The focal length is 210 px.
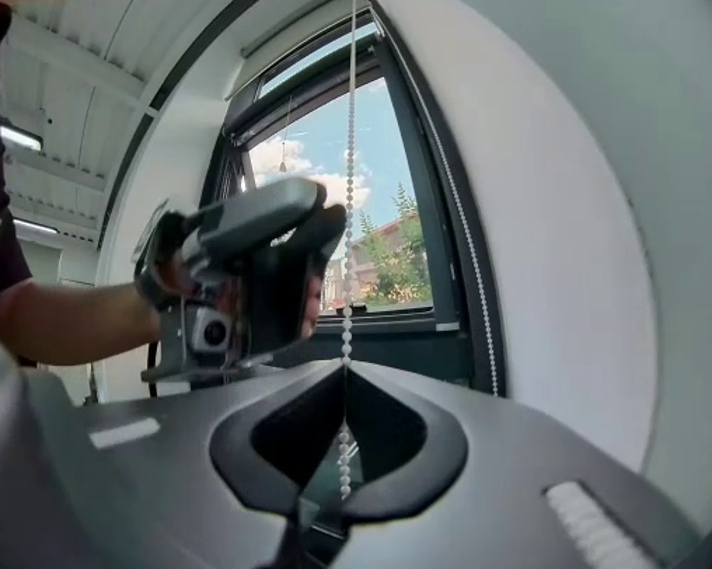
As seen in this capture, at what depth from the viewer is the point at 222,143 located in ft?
2.013

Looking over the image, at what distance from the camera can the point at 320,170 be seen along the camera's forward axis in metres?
0.603

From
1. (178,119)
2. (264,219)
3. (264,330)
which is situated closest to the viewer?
(264,219)

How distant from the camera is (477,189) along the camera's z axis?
0.241 metres

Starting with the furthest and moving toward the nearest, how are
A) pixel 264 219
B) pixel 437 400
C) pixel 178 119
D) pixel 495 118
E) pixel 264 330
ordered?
pixel 178 119
pixel 495 118
pixel 264 330
pixel 264 219
pixel 437 400

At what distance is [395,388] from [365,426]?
0.028 metres

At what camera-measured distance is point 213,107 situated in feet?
1.900

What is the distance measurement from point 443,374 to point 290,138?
32.35 inches

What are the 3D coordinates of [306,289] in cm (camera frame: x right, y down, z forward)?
(-3.5, 0.4, 14.7)

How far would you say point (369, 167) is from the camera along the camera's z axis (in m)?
0.540

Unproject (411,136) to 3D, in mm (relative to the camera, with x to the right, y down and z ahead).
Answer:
(102, -263, 321)

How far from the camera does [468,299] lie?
0.246 m

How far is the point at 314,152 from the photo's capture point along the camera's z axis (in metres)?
0.604

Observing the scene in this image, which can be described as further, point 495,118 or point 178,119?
point 178,119

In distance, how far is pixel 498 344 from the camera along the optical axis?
22.3cm

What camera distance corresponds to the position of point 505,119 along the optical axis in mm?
215

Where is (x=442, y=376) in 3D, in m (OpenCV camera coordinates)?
(0.126, 0.136, 0.292)

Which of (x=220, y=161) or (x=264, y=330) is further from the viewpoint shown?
(x=220, y=161)

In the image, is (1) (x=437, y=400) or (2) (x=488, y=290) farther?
(2) (x=488, y=290)

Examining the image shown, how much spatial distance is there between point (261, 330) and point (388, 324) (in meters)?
0.216

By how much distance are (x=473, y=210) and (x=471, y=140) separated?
0.363 feet

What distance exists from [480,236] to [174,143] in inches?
34.54

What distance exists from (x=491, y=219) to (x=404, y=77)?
39.6cm
